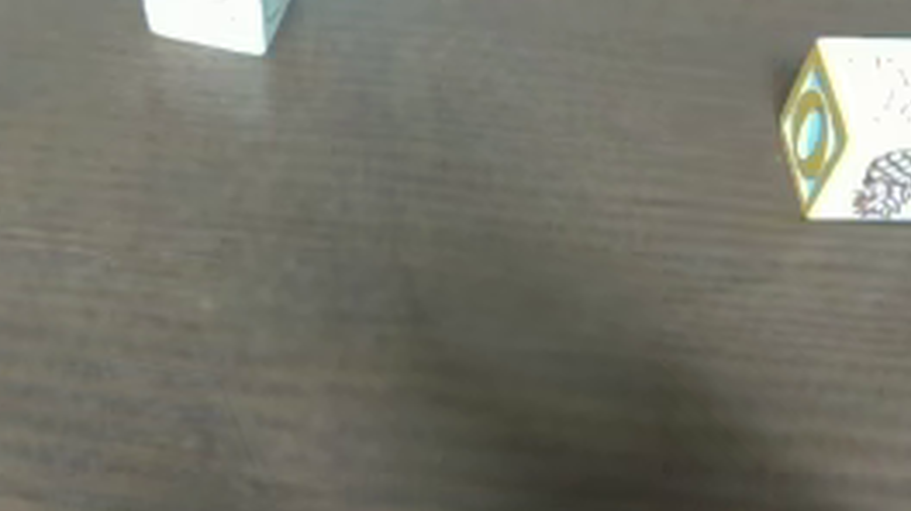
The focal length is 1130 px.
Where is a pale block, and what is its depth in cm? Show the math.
Location: (881, 129)
Edge pixels: (883, 39), (883, 219)
Span in the image = 219 − 39 = 180 px
Actual span ≈ 3.9 cm
Distance = focal length × actual span ÷ span in the image = 1130 × 3.9 ÷ 180 = 24.5 cm
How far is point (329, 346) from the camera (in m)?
0.23
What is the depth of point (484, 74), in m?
0.27
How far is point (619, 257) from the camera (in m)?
0.24
